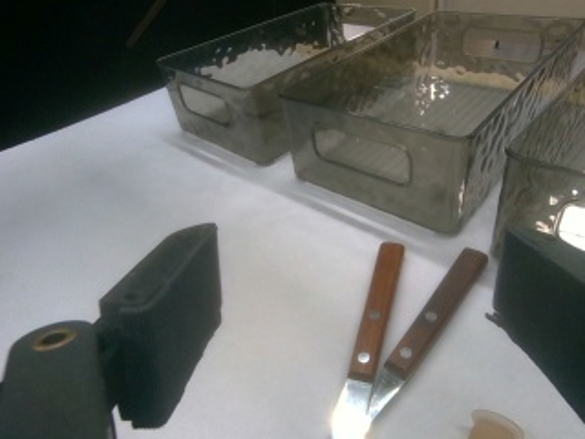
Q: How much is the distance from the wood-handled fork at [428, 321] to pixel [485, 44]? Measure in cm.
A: 35.1 centimetres
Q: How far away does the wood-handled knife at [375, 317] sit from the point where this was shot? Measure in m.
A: 0.213 metres
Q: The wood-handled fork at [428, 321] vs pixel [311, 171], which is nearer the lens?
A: the wood-handled fork at [428, 321]
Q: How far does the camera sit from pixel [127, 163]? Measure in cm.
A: 42.1 centimetres
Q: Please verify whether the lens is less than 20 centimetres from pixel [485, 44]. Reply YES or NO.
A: NO
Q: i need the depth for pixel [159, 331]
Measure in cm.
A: 6.7 centimetres
